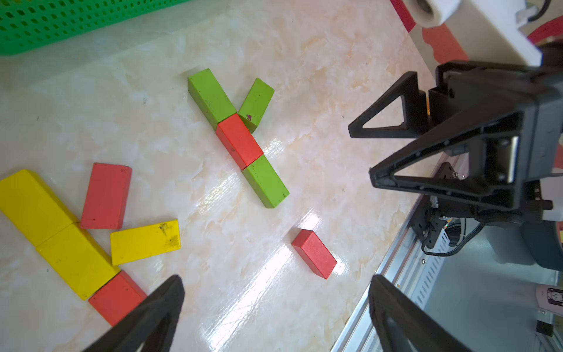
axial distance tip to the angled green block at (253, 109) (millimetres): 203
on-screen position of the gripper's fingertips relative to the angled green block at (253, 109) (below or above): below
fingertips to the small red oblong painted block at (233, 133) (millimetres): 54 to the left; 18 up; 175 forward
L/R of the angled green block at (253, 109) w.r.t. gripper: left
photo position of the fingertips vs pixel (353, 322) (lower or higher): higher
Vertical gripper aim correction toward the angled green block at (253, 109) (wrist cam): up
